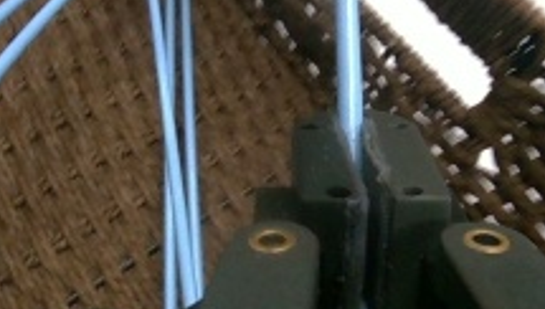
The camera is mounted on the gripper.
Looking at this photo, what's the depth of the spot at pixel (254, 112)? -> 0.270 meters
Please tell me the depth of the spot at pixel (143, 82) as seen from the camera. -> 0.269 meters
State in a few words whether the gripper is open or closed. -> Nearly closed, holding something
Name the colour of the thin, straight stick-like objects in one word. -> Blue
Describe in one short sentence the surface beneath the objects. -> It is a brown woven surface that looks like wicker.
